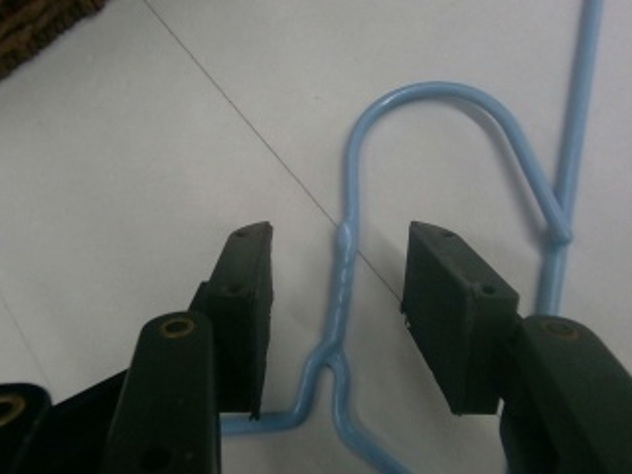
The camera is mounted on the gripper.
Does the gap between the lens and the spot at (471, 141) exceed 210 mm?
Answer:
no
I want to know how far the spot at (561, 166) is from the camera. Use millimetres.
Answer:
122 mm
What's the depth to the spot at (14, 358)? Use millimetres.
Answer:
121 mm
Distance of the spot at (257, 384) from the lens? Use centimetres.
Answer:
7.4 cm
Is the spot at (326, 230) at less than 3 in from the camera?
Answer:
no
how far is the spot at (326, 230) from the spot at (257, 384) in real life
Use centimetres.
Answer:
5.8 cm
